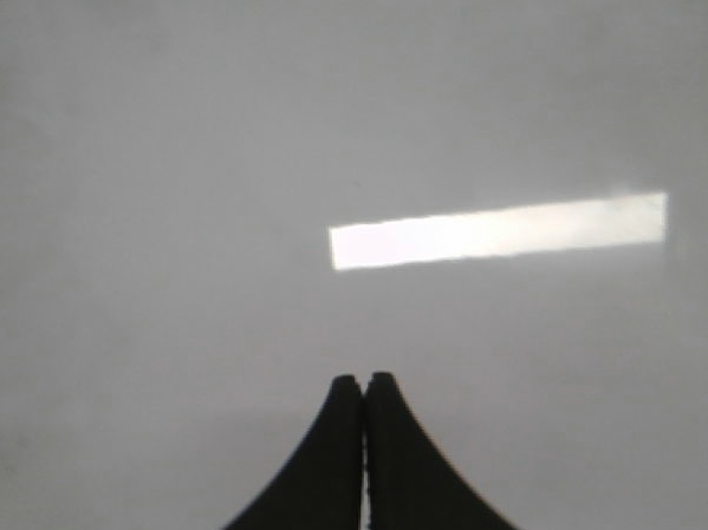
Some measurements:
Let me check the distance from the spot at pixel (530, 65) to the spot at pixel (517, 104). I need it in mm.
That's roughly 21 mm.

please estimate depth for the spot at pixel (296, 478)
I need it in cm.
I'd say 7.8 cm.

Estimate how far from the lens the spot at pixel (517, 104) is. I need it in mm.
The camera is 236 mm from the spot at pixel (517, 104).

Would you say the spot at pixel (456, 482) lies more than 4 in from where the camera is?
Nope.

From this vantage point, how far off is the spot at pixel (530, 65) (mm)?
243 mm.

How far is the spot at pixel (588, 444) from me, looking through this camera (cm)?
18.1 cm from the camera.

